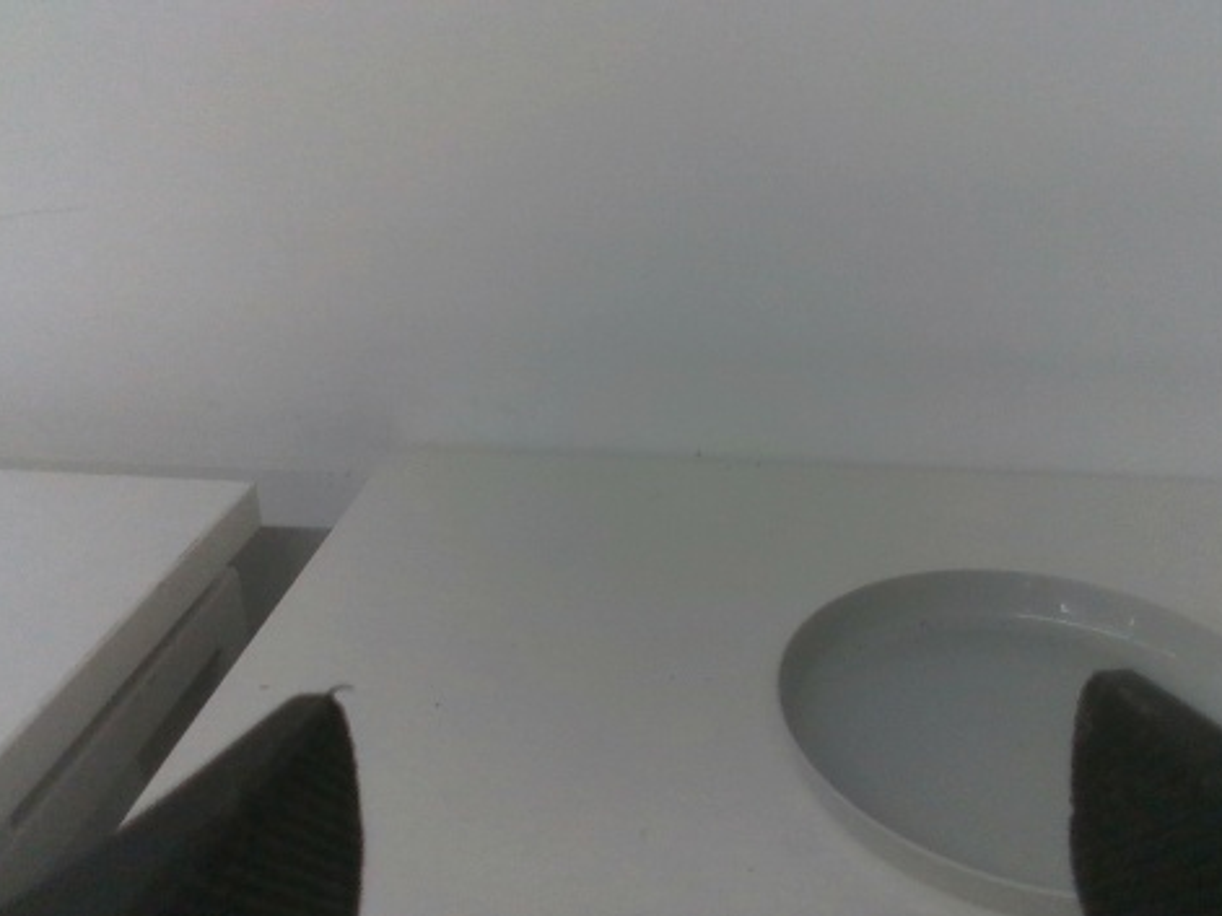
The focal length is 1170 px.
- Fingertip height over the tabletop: 19.2 cm.
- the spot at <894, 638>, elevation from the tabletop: 0.0 cm.
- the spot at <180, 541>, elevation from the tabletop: 0.0 cm.
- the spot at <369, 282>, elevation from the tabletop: 9.6 cm.
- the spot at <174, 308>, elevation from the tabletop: 7.8 cm.
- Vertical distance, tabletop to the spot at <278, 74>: 20.0 cm.
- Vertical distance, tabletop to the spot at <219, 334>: 6.4 cm.
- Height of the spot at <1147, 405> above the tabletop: 4.2 cm.
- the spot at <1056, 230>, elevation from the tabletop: 13.5 cm.
